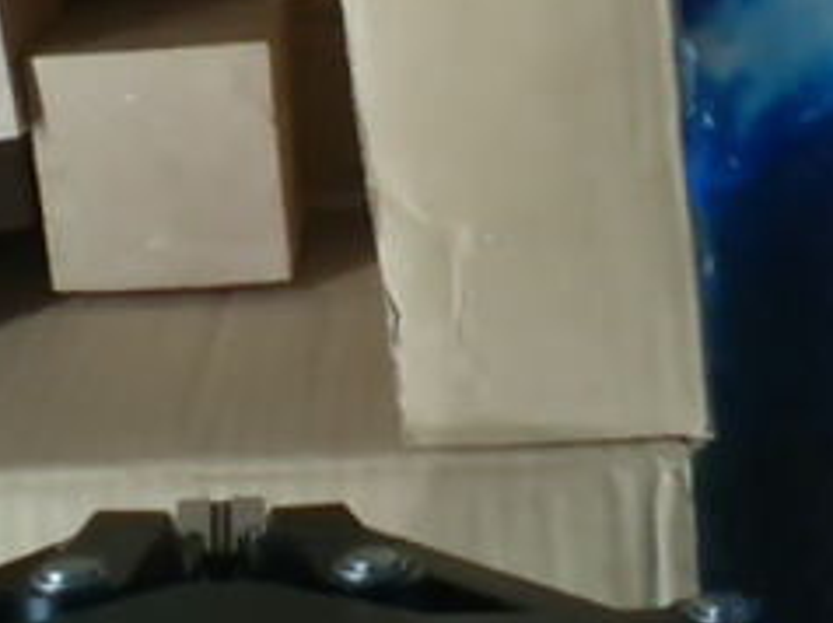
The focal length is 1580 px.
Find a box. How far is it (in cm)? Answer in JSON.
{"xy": [162, 85], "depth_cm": 36.1}
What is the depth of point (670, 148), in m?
0.276
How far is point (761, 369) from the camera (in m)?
0.430
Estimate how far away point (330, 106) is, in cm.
41.6
